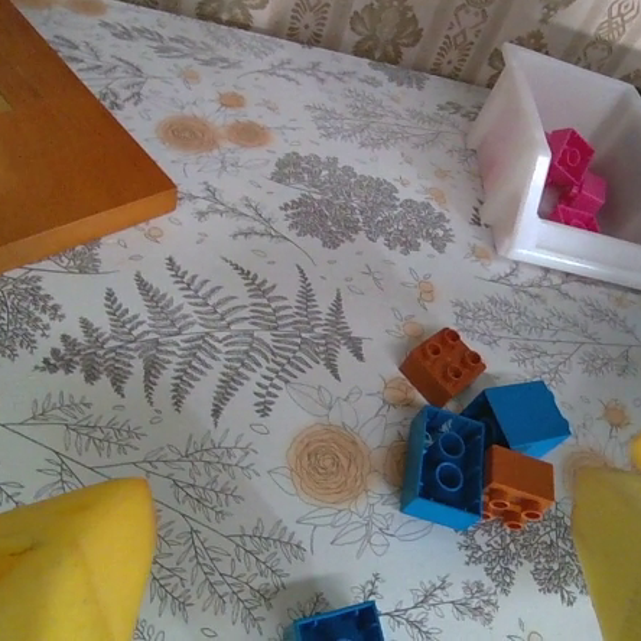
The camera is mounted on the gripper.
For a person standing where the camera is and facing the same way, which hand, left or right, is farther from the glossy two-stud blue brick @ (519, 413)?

left

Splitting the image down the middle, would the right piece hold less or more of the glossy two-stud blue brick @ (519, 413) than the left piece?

more

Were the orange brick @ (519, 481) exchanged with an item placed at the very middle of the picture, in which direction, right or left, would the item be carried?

right

